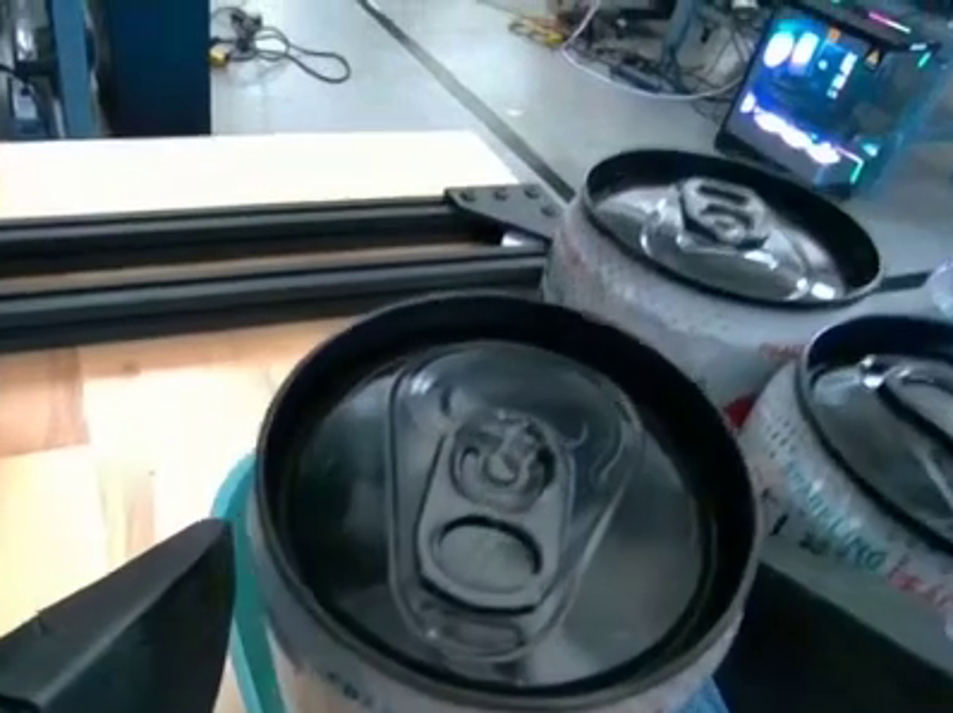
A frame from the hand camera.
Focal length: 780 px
Vertical offset of the silver-grey soda can at (504, 513) w.r.t. gripper axis, end-effector frame. Answer in mm.
-> 17 mm up.
what sideways move puts the gripper in line with the silver-grey soda can at (504, 513)? Answer in mm.
-> 2 mm to the right.
